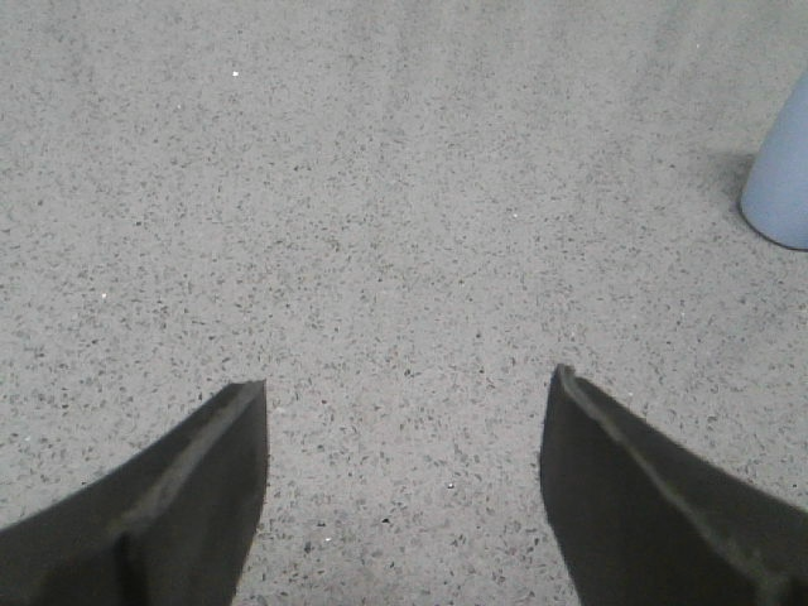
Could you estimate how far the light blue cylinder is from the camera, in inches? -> 13.8 inches
